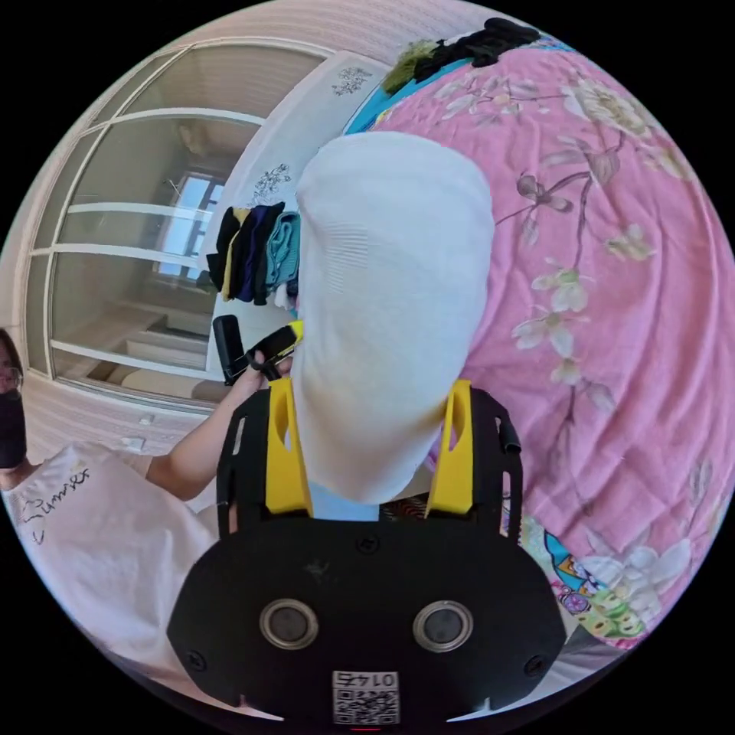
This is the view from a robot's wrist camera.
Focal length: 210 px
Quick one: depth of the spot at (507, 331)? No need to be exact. ~165 mm
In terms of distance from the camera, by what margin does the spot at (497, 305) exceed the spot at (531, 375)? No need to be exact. ~33 mm
